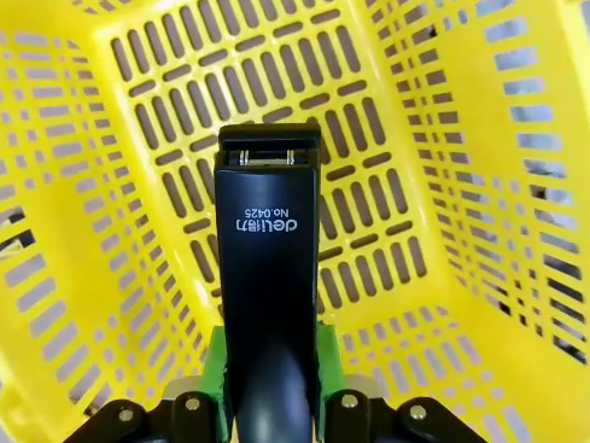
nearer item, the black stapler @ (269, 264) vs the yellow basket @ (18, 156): the black stapler
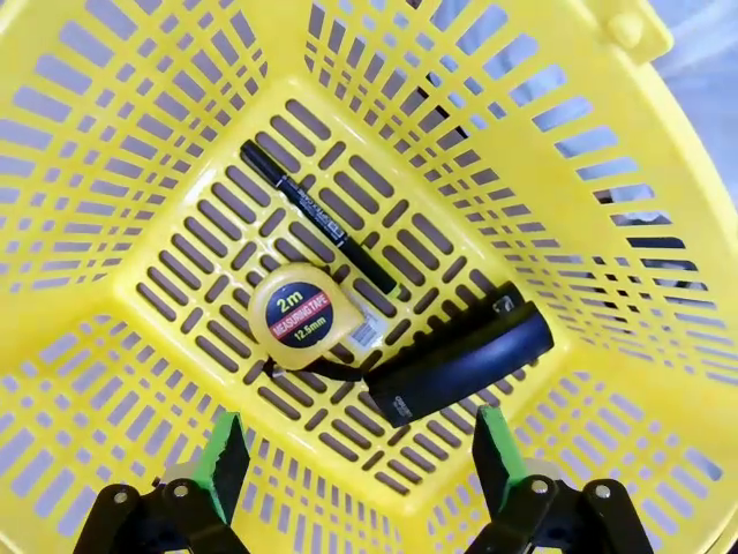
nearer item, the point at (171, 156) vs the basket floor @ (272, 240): the point at (171, 156)
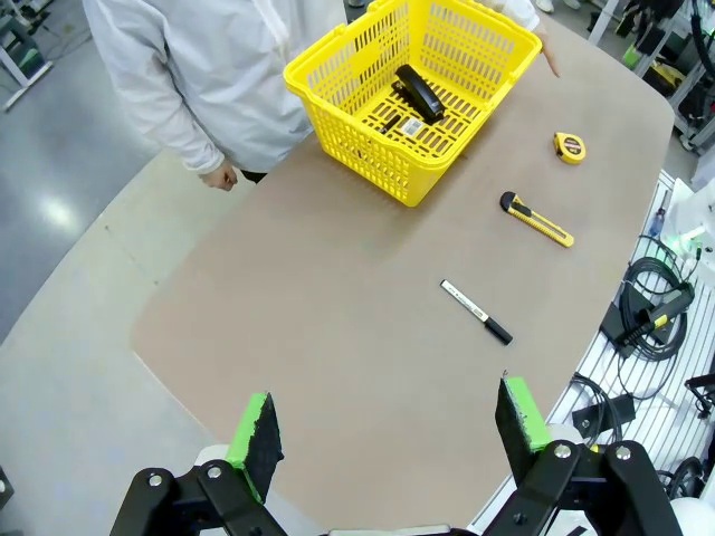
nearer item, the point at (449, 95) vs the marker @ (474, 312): the marker @ (474, 312)
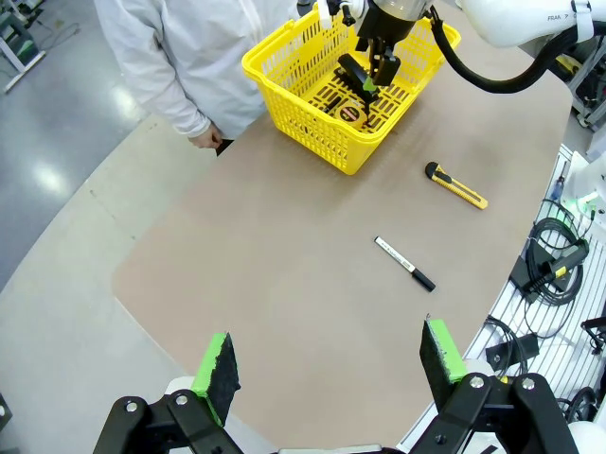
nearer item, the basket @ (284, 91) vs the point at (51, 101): the basket @ (284, 91)
